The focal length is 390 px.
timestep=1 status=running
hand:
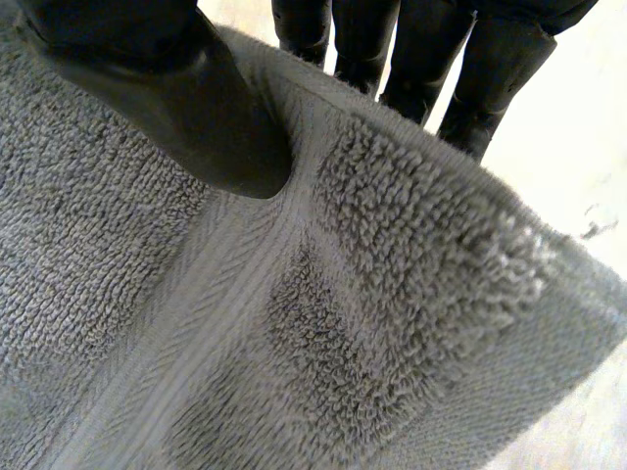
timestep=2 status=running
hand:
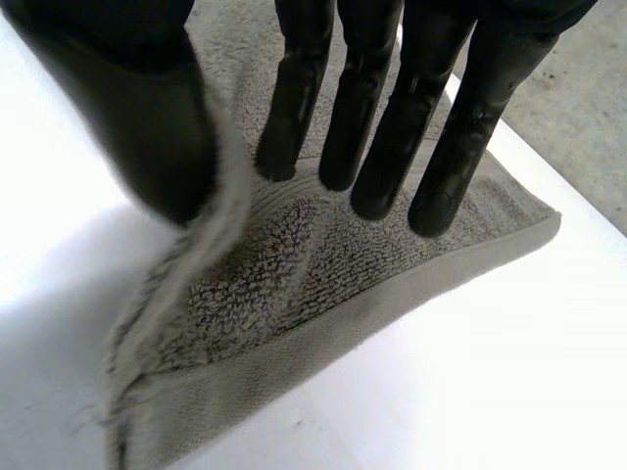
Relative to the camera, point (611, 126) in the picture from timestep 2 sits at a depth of 19.1 in.
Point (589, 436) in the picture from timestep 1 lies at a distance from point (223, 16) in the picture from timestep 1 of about 37.9 in.
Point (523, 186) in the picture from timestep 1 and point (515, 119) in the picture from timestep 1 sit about 4.6 in from each other.
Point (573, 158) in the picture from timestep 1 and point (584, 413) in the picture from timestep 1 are 14.7 in apart.
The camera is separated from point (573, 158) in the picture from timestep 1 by 23.7 in.
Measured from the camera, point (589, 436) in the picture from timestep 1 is 19.3 in away.
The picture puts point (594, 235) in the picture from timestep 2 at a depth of 17.0 in.
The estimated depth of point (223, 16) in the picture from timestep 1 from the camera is 32.3 in.
